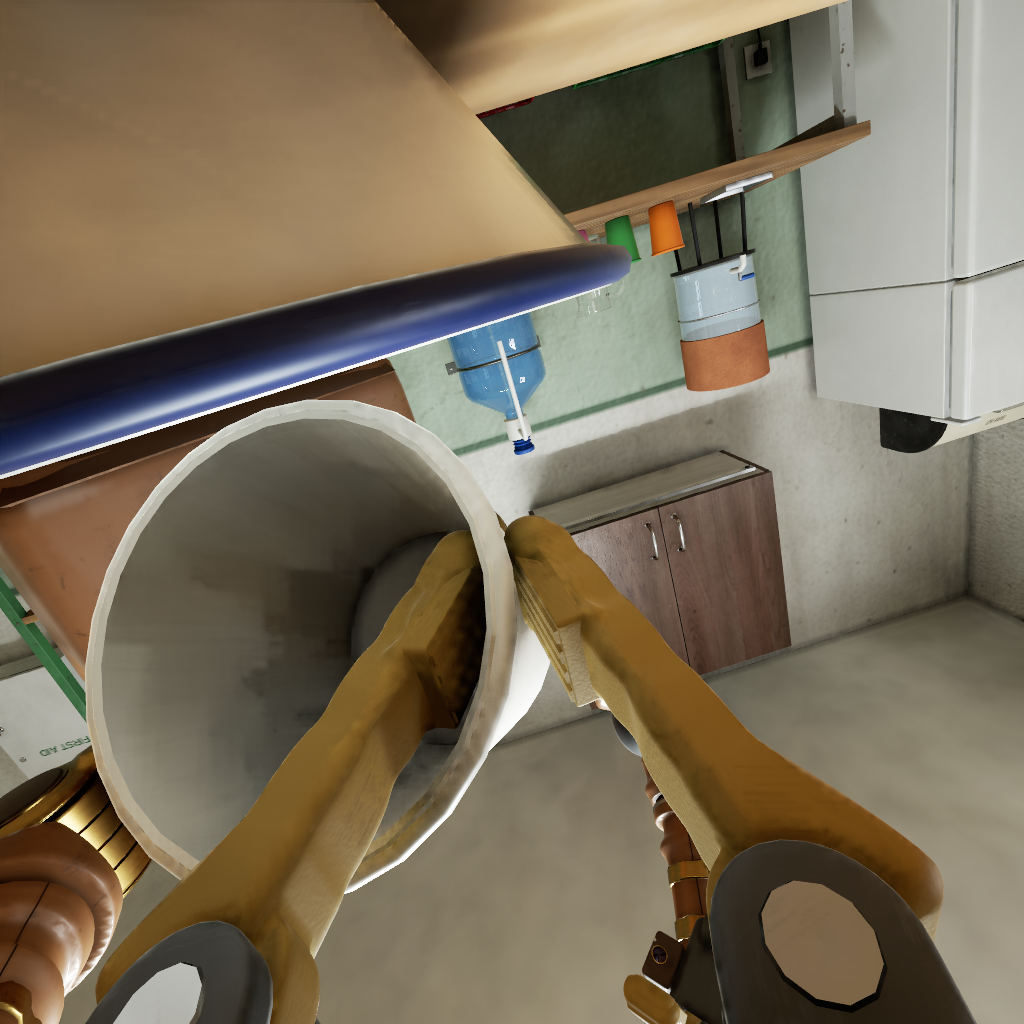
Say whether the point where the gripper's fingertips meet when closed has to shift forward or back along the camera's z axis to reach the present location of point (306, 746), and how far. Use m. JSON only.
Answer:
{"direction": "back", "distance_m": 0.052}

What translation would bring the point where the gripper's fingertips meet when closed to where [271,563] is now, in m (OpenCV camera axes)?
(-0.078, 0.002, 0.035)

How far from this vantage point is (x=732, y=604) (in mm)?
1856

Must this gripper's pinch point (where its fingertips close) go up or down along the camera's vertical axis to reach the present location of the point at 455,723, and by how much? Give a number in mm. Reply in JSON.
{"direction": "down", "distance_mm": 28}

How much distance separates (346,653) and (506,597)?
0.438 feet

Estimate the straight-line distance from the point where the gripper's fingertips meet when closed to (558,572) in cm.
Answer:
3.0

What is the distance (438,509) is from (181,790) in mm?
106

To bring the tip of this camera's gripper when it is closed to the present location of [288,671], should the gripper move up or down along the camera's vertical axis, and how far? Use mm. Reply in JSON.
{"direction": "down", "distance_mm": 40}

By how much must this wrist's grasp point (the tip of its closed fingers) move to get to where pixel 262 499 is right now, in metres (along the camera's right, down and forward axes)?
(-0.073, -0.019, 0.018)

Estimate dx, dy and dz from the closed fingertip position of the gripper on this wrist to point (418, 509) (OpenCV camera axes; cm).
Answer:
(-3.3, -1.6, 5.4)

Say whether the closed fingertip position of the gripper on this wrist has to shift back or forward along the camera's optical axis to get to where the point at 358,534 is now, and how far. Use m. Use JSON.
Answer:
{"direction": "forward", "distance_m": 0.059}

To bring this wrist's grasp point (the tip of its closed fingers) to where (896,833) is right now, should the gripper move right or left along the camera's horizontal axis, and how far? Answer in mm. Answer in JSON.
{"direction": "right", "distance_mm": 41}

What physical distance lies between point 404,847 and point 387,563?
0.439ft

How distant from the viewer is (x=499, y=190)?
0.210 feet

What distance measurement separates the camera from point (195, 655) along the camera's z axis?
0.15 meters

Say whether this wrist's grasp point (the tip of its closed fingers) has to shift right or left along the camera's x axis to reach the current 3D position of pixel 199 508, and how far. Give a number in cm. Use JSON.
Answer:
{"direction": "left", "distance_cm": 8.4}

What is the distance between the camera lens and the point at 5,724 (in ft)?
6.15

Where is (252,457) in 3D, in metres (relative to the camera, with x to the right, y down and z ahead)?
(-0.070, -0.015, 0.138)

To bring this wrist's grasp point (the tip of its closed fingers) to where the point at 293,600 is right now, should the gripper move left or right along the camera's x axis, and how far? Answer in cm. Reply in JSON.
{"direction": "left", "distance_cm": 7.7}

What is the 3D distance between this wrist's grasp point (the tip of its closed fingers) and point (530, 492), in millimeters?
1846
